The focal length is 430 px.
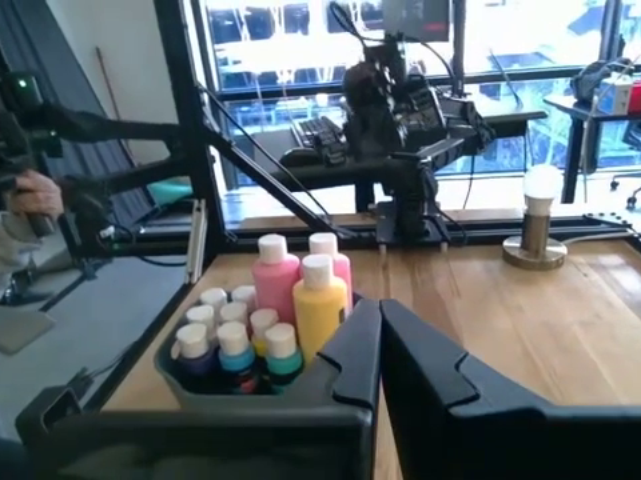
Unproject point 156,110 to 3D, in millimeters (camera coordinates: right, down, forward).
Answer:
(-1191, -951, 3210)

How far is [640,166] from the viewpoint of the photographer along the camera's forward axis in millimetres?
3087

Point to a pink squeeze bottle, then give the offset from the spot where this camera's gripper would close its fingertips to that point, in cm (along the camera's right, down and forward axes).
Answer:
(275, 279), offset (-6.0, 2.0, 32.2)

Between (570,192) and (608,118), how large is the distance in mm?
652

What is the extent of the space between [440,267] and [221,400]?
42.0 cm

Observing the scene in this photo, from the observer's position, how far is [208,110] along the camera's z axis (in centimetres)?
73.8

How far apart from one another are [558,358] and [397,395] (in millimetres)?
477

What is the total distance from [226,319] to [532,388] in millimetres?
323

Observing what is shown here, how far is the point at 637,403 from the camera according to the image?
1.318ft

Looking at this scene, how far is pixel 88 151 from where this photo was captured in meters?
2.77

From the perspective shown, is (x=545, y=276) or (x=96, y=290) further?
(x=96, y=290)

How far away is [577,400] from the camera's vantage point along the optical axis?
0.41 metres

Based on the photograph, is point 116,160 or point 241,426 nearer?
point 241,426

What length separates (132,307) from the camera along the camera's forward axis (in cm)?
220.4

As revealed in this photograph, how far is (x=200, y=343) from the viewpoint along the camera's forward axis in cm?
40.8

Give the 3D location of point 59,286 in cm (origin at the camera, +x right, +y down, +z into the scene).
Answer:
(-146.9, 26.0, 249.7)

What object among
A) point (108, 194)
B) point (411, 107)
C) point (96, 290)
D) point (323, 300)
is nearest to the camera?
point (323, 300)

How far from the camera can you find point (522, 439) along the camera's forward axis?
3.8cm
